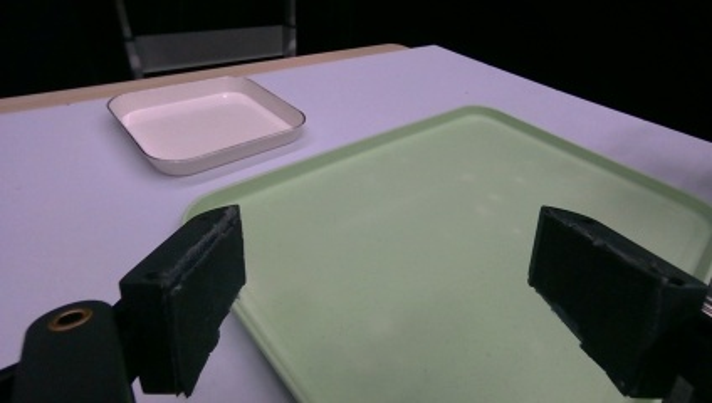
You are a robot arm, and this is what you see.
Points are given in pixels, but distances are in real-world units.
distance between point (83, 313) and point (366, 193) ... 0.250 m
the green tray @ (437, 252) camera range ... 0.258 m
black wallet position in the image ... no black wallet in this image
